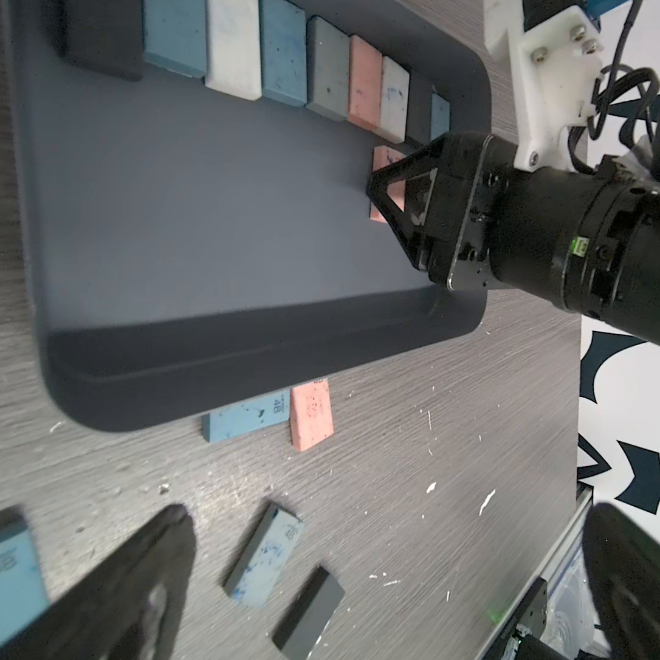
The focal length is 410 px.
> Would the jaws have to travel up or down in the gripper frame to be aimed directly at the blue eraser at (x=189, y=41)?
up
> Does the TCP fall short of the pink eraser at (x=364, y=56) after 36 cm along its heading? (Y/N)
N
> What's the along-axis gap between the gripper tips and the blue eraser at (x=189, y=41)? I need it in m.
0.138
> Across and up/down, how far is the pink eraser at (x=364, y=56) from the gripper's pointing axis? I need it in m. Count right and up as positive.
(-0.010, 0.100)
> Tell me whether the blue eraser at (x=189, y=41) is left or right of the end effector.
left
